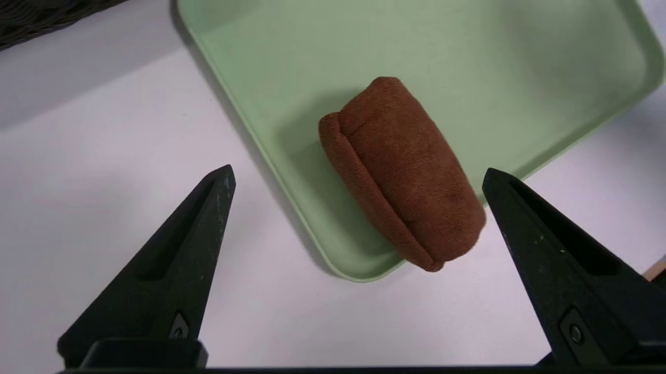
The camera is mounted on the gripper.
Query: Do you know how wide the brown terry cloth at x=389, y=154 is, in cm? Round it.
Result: 7cm
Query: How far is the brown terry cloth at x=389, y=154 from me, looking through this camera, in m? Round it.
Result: 0.21m
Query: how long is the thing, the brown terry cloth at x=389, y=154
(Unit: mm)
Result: 120mm
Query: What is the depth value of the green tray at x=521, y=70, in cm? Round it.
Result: 30cm
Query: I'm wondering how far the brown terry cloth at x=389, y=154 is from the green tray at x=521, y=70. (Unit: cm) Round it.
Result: 19cm
